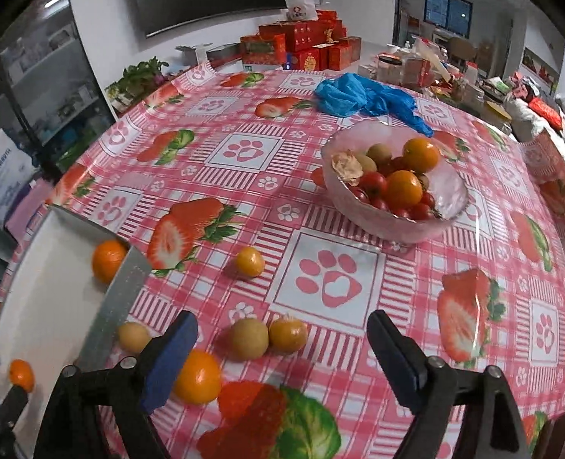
I want to know how far the spot at (241, 155) is from the camera.
259 millimeters.
I want to know how far the spot at (277, 132) is from the camera.
284 millimeters.
I want to know how far the spot at (322, 114) is from the camera.
308 millimeters.
I want to know how far the spot at (239, 185) is from the camera.
228 millimeters.
I want to know how far the spot at (205, 144) is from the camera.
280 millimeters.
I want to know how far the spot at (373, 250) is from the camera.
177 millimeters.
